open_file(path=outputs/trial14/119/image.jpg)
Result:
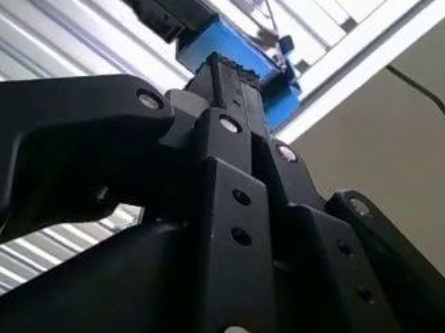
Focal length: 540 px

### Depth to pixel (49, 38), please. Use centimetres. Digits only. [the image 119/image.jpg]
34.7

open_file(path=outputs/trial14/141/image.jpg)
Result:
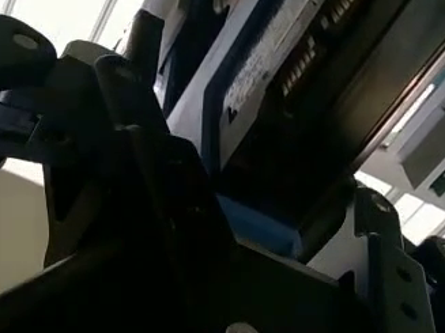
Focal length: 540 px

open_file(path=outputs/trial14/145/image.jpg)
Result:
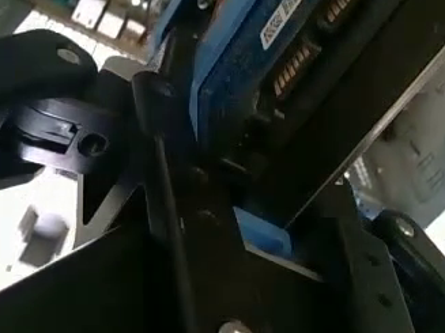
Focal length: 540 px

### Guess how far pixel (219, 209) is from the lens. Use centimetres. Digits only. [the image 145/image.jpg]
9.0

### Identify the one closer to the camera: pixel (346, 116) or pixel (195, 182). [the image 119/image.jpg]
pixel (195, 182)

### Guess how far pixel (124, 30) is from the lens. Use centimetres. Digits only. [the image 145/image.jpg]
40.3

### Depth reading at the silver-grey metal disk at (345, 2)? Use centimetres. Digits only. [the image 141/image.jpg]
8.6

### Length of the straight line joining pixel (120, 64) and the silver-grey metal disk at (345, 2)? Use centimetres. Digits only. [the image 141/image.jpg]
5.4

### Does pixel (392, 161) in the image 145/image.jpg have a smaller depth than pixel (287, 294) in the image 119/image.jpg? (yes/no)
No

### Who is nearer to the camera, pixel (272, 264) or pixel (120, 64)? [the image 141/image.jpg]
pixel (272, 264)

